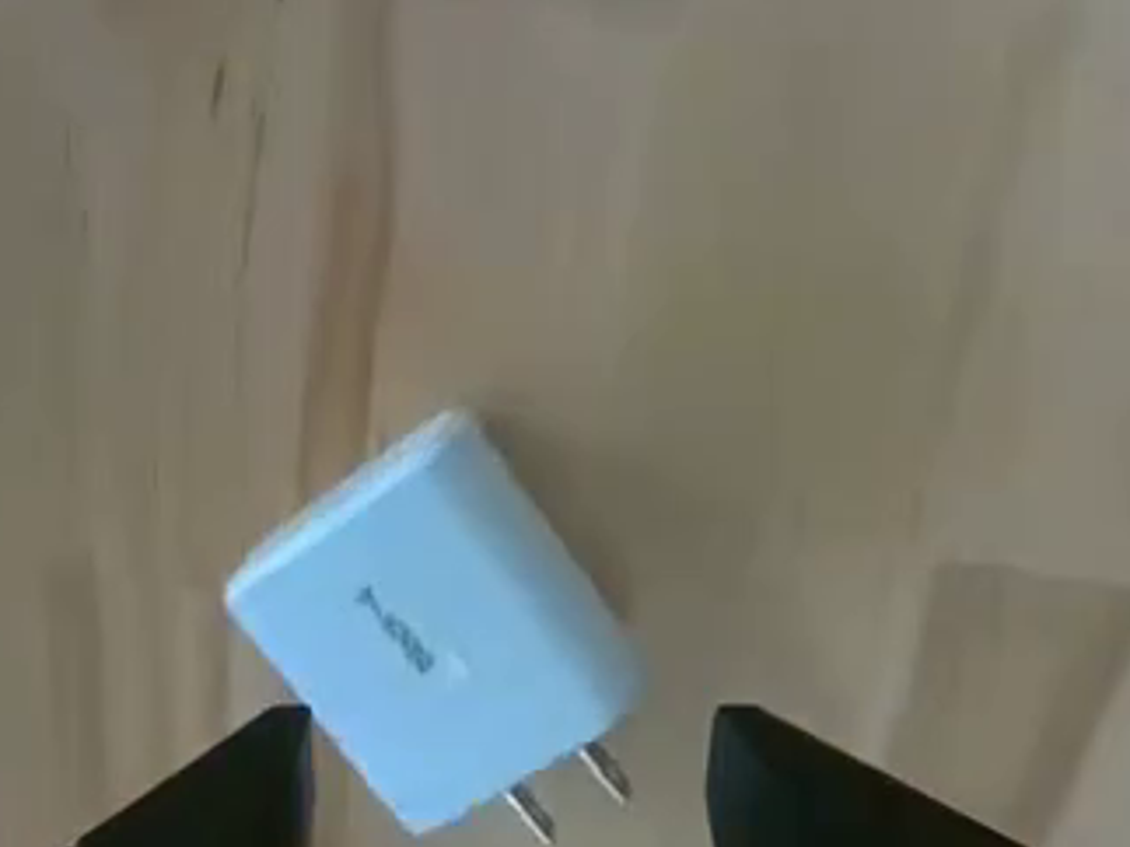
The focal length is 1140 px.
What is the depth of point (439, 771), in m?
0.153
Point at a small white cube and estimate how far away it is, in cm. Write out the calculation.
Position in the image: (432, 617)
Edges: (334, 489), (534, 771)
Apparent span = √((534 − 334)² + (771 − 489)²) = 346 px
True span ≈ 4.6 cm
Distance = focal length × true span / apparent span = 1140 × 4.6 / 346 = 15.2 cm
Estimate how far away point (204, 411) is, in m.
0.172
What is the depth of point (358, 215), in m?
0.160
